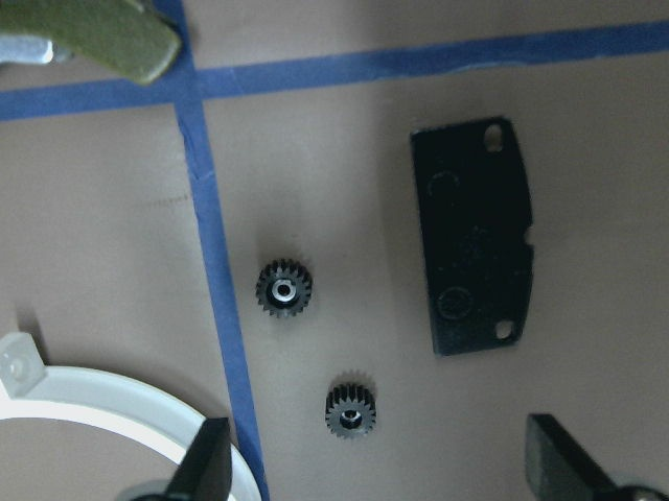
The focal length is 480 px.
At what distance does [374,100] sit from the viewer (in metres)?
0.174

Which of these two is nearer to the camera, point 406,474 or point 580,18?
point 580,18

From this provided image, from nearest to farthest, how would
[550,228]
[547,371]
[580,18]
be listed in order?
1. [580,18]
2. [550,228]
3. [547,371]

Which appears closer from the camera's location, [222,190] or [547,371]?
[222,190]

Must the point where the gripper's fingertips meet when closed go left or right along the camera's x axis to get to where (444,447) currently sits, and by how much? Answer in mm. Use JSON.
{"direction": "right", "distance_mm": 37}

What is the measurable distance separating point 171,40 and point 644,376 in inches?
9.01

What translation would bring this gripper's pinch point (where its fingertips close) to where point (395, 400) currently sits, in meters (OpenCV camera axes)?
(0.013, 0.008, 0.054)

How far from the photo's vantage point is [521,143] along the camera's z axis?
17.9 centimetres

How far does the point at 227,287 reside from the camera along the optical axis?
0.197m

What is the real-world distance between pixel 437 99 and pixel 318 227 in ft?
0.211

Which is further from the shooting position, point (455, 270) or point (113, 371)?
point (113, 371)

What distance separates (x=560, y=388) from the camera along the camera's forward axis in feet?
0.697

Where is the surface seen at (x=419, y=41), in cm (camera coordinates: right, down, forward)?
(2.8, -7.3, 16.8)

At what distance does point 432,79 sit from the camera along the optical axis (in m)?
0.172

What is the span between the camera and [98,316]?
0.201 meters

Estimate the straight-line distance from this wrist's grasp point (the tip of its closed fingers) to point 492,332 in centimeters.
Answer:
6.5

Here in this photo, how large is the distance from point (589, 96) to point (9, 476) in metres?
0.298

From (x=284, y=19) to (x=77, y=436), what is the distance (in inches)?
7.84

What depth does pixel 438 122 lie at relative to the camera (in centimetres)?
17.6

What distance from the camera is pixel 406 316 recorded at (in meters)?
0.201

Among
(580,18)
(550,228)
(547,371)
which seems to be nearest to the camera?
(580,18)

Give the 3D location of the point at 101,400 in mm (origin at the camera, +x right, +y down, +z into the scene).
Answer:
(-94, 59, 194)

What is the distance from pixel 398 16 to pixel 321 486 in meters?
0.204

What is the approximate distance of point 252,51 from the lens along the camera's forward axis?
16.9 cm

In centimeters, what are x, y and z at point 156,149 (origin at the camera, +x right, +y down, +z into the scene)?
(-6.7, -3.8, 17.9)

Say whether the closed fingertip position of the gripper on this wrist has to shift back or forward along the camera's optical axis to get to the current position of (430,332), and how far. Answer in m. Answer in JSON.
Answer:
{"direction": "forward", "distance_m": 0.043}
